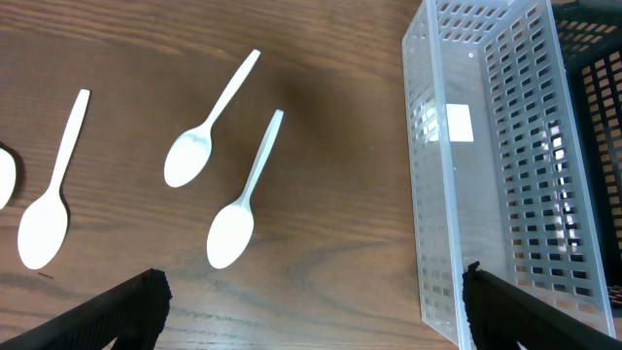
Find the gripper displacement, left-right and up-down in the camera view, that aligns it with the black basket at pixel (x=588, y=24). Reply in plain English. Needs 30.2 centimetres right and 7.0 centimetres up to point at the black basket.
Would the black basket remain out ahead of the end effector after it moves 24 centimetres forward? Yes.
